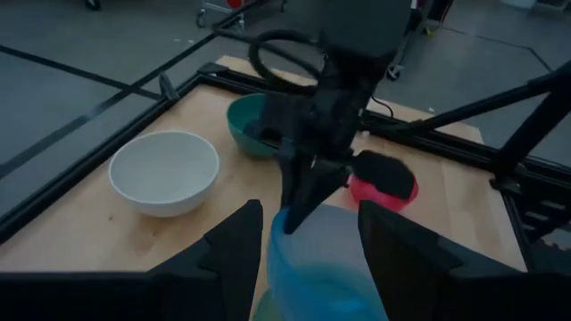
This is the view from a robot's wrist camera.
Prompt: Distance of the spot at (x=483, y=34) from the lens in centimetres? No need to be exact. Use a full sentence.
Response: The camera sees the spot at (x=483, y=34) at a depth of 389 cm.

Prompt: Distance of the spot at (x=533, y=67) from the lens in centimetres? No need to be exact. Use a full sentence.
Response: Along the camera's viewing axis, the spot at (x=533, y=67) is 351 cm out.

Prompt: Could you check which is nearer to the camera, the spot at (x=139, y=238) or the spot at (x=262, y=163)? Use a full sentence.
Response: Of the spot at (x=262, y=163) and the spot at (x=139, y=238), the one nearer the lens is the spot at (x=139, y=238).

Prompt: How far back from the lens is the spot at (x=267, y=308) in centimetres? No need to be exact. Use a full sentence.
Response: Seen from the camera, the spot at (x=267, y=308) lies at a depth of 36 cm.

